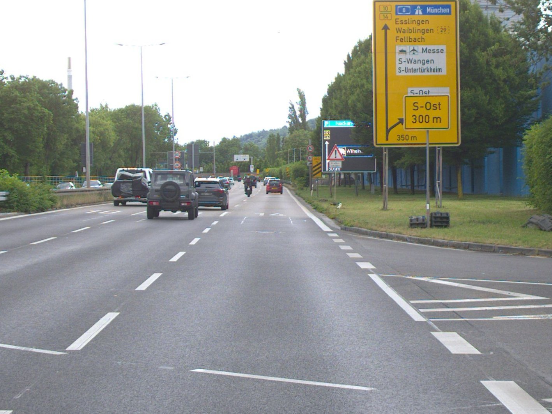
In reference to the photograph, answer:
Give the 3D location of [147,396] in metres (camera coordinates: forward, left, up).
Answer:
(9.45, 0.91, -1.33)

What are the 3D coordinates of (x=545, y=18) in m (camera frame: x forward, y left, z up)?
(43.01, -8.69, 6.05)

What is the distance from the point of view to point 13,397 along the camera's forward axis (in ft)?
30.5

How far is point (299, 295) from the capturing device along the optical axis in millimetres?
17055

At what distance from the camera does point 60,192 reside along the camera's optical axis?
53.8 m

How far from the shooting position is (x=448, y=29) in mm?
50117

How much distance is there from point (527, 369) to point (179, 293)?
702 centimetres

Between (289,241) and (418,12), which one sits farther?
(418,12)

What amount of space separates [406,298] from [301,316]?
2628 mm

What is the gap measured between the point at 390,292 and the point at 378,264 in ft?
17.8

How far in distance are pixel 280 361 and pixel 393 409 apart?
2.36m

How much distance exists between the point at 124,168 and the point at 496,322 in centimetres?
5104

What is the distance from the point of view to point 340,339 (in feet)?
41.4

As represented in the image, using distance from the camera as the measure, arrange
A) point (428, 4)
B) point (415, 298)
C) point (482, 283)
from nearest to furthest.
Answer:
point (415, 298), point (482, 283), point (428, 4)

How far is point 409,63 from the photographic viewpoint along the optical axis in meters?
50.2

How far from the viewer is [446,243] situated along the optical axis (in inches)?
1169

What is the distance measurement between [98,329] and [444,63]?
1509 inches

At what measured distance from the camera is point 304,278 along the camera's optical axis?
64.3 feet

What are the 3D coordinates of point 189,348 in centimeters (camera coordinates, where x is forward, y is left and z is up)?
(1204, 78, -126)

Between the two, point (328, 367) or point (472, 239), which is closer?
point (328, 367)

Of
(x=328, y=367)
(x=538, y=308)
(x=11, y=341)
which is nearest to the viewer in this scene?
(x=328, y=367)

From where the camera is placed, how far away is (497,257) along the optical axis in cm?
2547

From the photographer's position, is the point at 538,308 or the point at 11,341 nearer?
the point at 11,341
